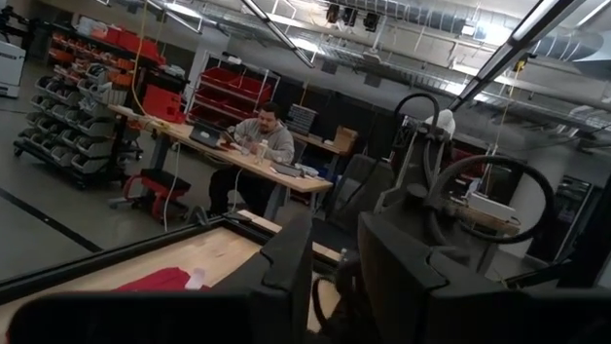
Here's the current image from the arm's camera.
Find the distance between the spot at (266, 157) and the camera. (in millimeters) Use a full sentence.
In this image, the depth of the spot at (266, 157) is roughly 2828 mm.
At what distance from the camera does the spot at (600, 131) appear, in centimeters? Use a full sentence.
From where the picture was taken, the spot at (600, 131) is about 379.7 cm away.
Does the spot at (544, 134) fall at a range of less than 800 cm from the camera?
yes
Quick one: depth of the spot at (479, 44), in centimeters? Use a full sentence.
Relative to the camera, the spot at (479, 44) sits at a depth of 371.5 cm.
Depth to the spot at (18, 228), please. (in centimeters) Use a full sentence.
The spot at (18, 228) lies at roughly 194.0 cm from the camera.
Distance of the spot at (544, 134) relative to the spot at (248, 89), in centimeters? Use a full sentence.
A straight line from the spot at (248, 89) to the spot at (544, 134) would be 449.2 cm long.
